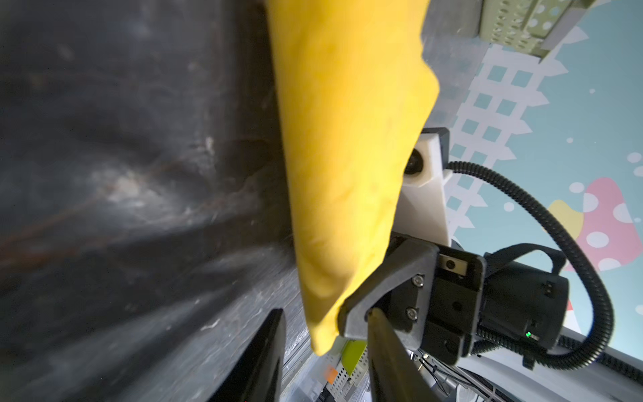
[request] L/R offset to the green basket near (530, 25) from the tips, in centimetres? Round it. Digits only. Positive means right.
[reply] +22
[request] What vertical jog, in the tool frame, puts the fingertips in line with the green basket, in centimetres? Round it. Digits only. Count down as positive.
[reply] -13
[request] How far ahead along the tool axis is the green basket from the TCP, in centimetres? Round it. Digits only.
[reply] 22
